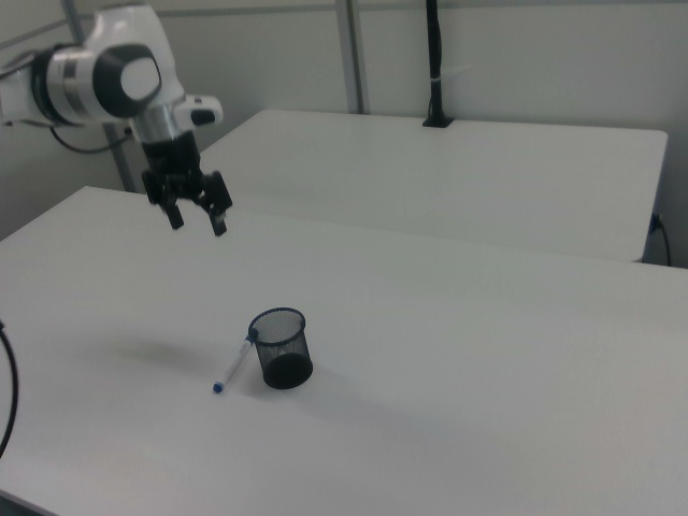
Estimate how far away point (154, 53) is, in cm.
86.3
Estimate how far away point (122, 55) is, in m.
0.799
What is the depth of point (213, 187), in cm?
95.5
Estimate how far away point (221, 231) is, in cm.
100.3
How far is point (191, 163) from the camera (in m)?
0.956
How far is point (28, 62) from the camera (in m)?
0.819
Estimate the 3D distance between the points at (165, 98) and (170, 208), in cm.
20.5
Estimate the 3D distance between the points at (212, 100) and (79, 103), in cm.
20.1
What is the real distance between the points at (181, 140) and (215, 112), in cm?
6.5
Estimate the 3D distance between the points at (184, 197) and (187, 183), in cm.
3.1
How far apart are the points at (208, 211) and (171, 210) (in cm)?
9.2
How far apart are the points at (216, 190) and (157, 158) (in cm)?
9.5
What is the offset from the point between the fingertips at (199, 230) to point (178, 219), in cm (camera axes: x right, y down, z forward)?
-3.7, -1.8, 1.9
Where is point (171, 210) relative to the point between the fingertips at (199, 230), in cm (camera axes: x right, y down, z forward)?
-4.5, -3.3, 0.2
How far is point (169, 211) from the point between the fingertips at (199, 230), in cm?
5.7
